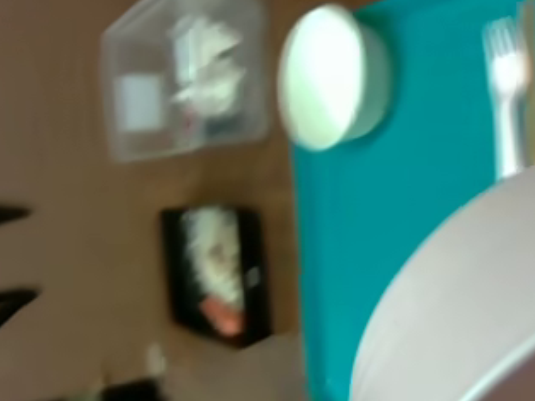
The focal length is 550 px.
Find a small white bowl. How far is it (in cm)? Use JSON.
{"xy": [336, 63], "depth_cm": 47.5}
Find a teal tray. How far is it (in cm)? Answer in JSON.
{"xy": [384, 185], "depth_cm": 50.5}
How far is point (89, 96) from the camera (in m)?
0.965
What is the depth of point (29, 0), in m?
0.885
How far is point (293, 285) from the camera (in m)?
0.654
